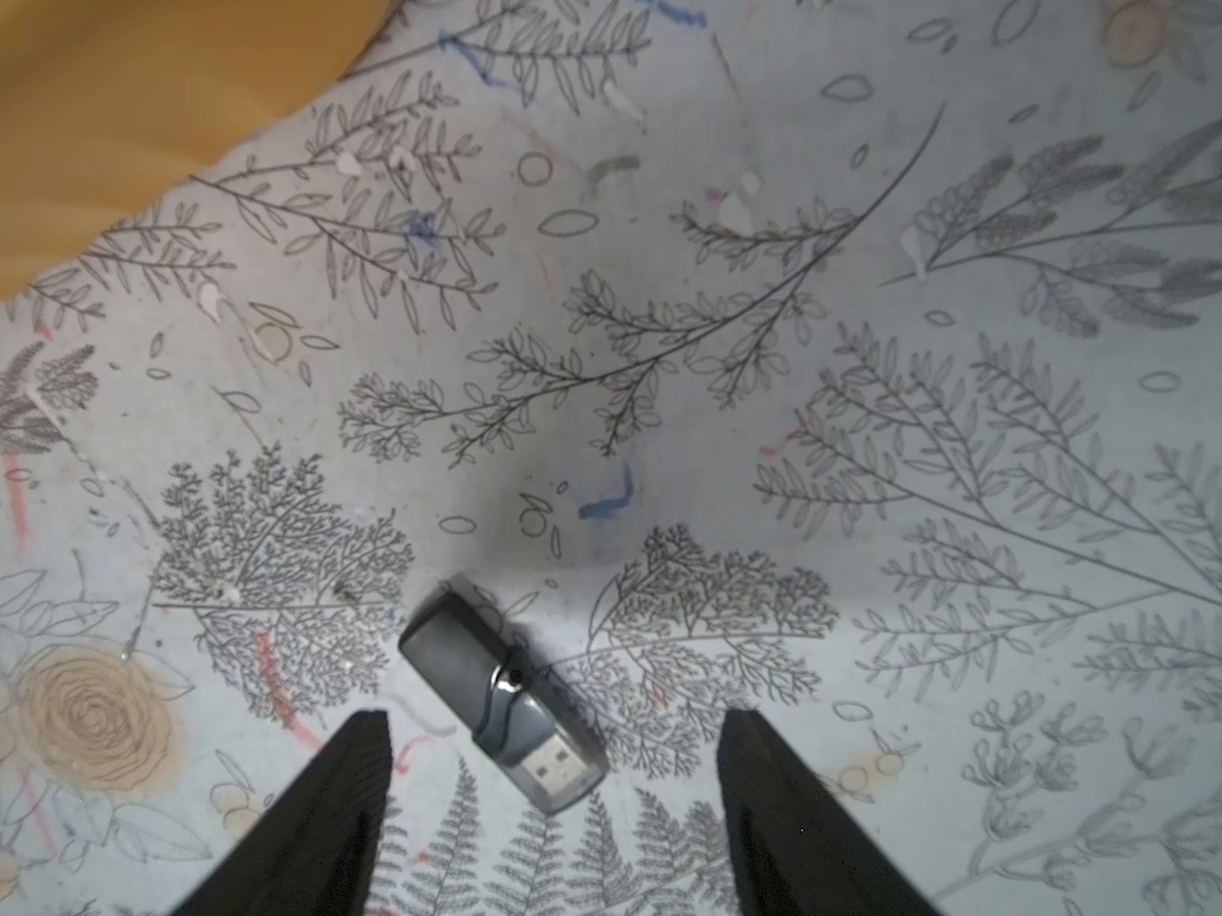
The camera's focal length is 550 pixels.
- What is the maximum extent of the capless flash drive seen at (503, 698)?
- 0.056 m
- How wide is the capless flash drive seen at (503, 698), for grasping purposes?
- 0.020 m
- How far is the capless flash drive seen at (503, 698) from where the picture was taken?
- 0.119 m
